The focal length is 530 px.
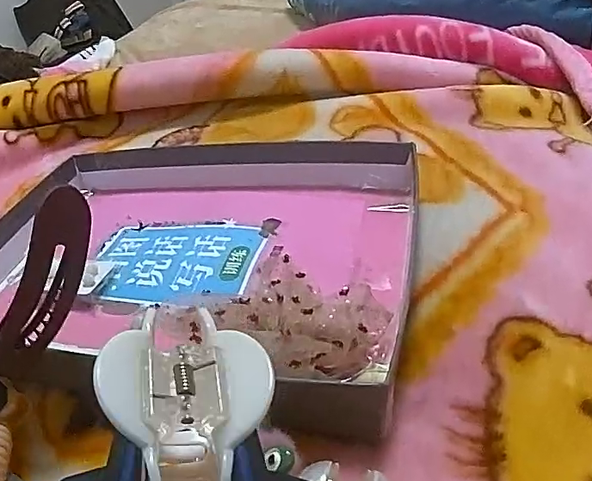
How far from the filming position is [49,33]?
6.532ft

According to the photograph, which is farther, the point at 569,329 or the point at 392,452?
the point at 569,329

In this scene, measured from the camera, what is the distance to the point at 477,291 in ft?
0.98

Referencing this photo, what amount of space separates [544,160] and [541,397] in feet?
0.77

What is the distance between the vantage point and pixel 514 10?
55.8 centimetres

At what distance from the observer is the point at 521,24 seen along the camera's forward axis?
559mm

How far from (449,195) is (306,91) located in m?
0.23

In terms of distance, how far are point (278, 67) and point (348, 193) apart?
205 mm

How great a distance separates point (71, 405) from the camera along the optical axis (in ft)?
0.85

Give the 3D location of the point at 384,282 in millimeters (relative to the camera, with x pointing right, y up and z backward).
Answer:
(53, -24, -312)

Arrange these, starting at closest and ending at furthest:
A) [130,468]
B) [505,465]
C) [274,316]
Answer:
[130,468]
[505,465]
[274,316]

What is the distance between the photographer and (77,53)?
1.82m

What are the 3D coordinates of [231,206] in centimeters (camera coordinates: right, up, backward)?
(-4.9, 2.6, -40.7)

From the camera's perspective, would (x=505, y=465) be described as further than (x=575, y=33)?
No

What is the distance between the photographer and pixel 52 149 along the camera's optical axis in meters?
0.57

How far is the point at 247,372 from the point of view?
0.12m

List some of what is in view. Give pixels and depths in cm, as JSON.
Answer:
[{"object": "white clip", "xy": [184, 385], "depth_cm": 11.4}]

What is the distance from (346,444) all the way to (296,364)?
45 millimetres
